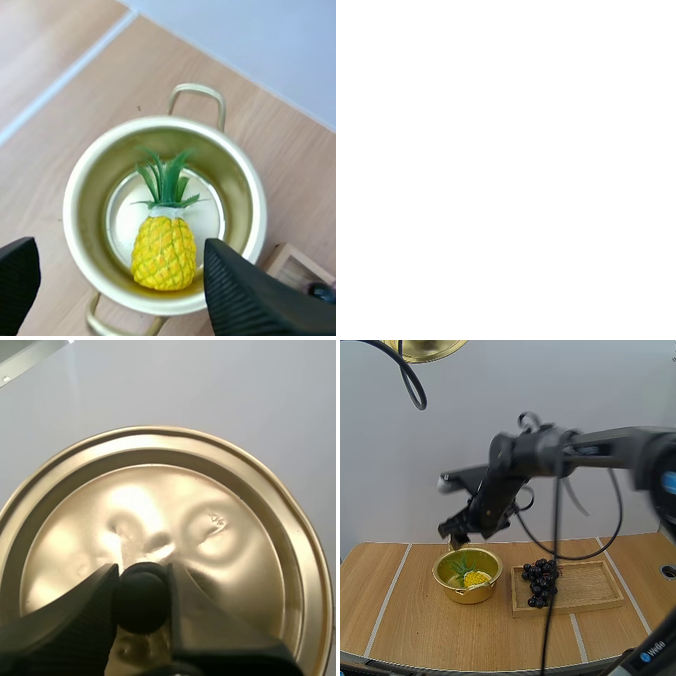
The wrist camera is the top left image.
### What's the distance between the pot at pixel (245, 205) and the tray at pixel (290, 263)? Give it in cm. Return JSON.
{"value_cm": 8.6}

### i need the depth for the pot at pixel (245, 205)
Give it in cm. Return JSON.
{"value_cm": 25.3}

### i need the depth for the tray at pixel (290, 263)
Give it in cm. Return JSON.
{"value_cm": 28.6}

